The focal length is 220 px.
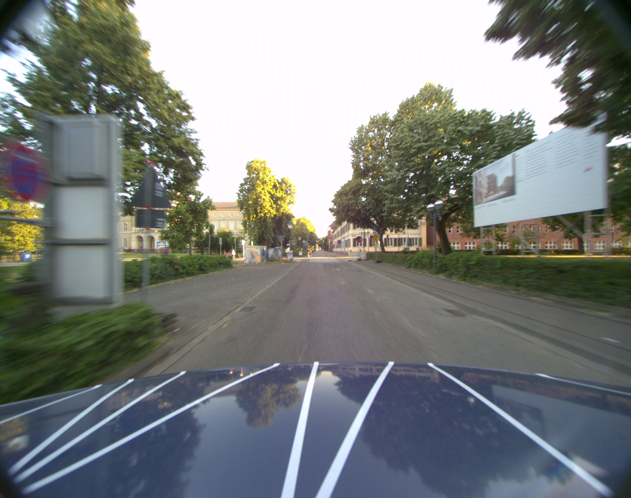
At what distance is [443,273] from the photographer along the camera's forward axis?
11.2 m

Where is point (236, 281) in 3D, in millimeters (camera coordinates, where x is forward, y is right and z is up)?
(11213, -4078, -1526)

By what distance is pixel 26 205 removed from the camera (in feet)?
7.59

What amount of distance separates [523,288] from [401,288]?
12.7ft

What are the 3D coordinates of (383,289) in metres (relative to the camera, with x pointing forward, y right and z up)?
(9.24, 2.79, -1.58)

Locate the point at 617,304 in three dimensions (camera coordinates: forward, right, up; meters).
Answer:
(4.59, 6.24, -1.09)

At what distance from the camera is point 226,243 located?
168 ft

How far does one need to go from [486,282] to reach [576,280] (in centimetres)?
286

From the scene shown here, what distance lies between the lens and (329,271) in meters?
15.9

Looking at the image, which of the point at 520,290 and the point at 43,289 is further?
the point at 520,290

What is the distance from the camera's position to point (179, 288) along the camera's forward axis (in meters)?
9.21

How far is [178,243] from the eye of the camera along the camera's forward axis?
23340 millimetres

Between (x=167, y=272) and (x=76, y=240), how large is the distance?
821cm

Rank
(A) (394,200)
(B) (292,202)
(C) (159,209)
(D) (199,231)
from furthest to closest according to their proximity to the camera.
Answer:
(B) (292,202) → (D) (199,231) → (A) (394,200) → (C) (159,209)

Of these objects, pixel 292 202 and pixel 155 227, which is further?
pixel 292 202

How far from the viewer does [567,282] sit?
5.55 meters

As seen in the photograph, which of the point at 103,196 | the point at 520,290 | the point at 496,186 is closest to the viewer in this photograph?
the point at 103,196

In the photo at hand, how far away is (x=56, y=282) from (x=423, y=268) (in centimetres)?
1415

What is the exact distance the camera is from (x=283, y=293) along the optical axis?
28.1 feet

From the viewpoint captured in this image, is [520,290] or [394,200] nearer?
[520,290]

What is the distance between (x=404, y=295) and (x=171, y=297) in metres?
8.10

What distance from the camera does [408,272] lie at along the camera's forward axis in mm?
14124

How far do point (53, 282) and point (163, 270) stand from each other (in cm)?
781
